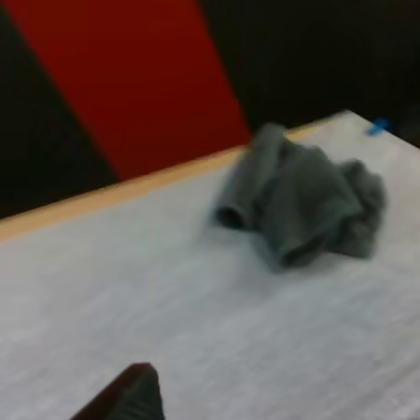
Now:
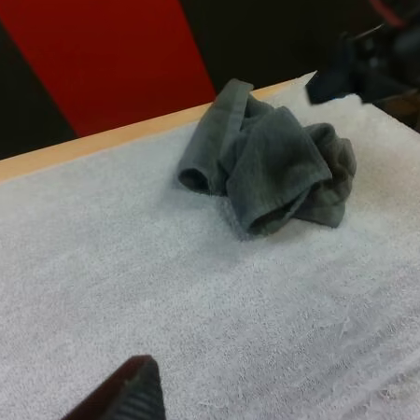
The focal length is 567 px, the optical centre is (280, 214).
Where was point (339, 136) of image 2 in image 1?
[370, 172]
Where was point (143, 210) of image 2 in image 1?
[180, 248]
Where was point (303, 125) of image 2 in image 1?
[335, 163]
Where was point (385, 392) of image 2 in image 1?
[416, 419]
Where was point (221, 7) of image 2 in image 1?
[256, 56]
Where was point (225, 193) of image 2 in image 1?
[259, 229]
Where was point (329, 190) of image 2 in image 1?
[359, 224]
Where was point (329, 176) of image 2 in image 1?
[360, 210]
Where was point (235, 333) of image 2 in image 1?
[268, 364]
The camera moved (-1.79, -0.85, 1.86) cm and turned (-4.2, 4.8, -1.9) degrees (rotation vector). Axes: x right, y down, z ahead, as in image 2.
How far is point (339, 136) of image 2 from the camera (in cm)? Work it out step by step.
In image 1: (370, 172)
Lens distortion: small
Without the rotation = (370, 172) rotated by (4.2, -4.8, 1.9) degrees = (324, 133)
Parallax in x = 324 − 339 = -15 px
Pixels from centre = 324 − 280 = 44 px
Depth = (focal length × move right − pixels from centre × move ahead) / parallax = (567 × (-1.79) − 44 × 1.86) / (-15) = (-1014.93 − 81.84) / (-15) = -1096.77 / (-15) = 73.1 cm
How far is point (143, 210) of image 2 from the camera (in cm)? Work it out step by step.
In image 1: (180, 248)
Lens distortion: small
Without the rotation = (180, 248) rotated by (4.2, -4.8, 1.9) degrees = (130, 202)
Parallax in x = 130 − 143 = -13 px
Pixels from centre = 130 − 280 = -150 px
Depth = (focal length × move right − pixels from centre × move ahead) / parallax = (567 × (-1.79) − (-150) × 1.86) / (-13) = (-1014.93 − (-279)) / (-13) = -735.93 / (-13) = 56.6 cm
